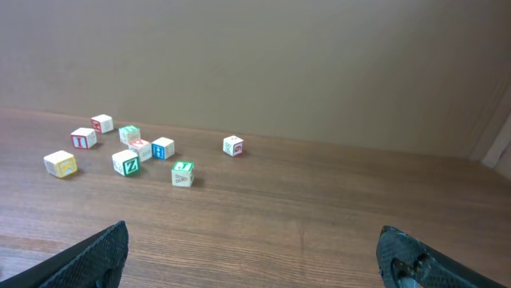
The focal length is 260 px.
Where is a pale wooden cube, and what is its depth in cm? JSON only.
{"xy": [59, 161], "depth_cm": 40.5}
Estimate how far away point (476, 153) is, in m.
0.64
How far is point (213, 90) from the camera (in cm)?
60.6
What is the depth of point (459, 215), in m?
0.43
